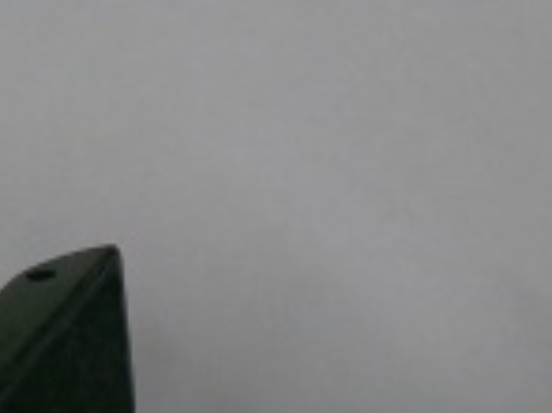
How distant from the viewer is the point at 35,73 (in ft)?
0.52

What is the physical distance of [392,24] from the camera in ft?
0.61

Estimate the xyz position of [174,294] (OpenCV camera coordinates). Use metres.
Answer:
(-0.016, 0.015, 0.138)

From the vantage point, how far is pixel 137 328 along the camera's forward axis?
5.28 inches

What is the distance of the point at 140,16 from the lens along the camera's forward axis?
0.568 ft

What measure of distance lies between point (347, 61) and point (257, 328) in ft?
0.22

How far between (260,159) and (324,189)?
1.3 centimetres

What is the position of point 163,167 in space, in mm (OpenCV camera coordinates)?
(-20, -7, 152)

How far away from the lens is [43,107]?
0.15m

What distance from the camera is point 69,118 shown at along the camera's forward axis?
0.15 meters

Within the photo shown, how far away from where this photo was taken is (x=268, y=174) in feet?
0.51

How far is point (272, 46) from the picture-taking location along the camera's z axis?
175 mm

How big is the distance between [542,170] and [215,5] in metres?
0.08

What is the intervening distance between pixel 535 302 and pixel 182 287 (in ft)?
0.21

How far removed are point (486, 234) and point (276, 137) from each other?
45mm

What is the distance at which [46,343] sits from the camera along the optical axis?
7.5cm

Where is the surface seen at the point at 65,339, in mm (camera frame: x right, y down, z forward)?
(-19, 12, 78)

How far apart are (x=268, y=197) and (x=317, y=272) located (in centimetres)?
1.8
